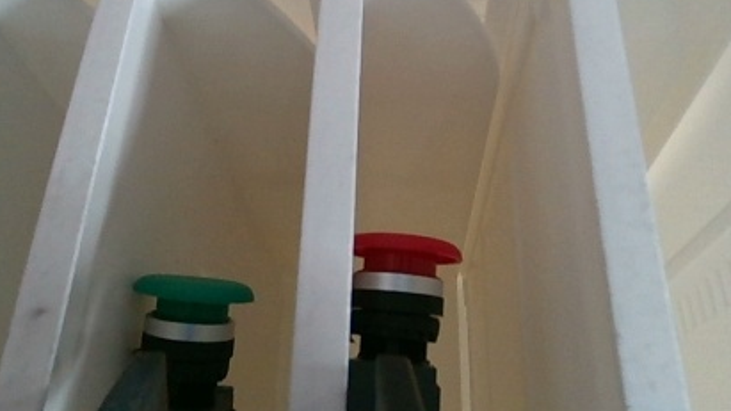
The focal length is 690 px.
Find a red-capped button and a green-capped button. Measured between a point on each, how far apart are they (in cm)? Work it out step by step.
Red-capped button: pixel (388, 251), depth ~ 21.4 cm
Green-capped button: pixel (187, 299), depth ~ 21.0 cm
Gap across the image ~ 6.3 cm
Depth gap = 21.4 - 21.0 = 0.4 cm
Straight-line distance = sqrt(gap across the image**2 + depth gap**2) = sqrt(6.3**2 + 0.4**2) = 6.3 cm
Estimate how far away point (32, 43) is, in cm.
25.6
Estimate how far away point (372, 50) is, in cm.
24.8
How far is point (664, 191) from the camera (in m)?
0.29
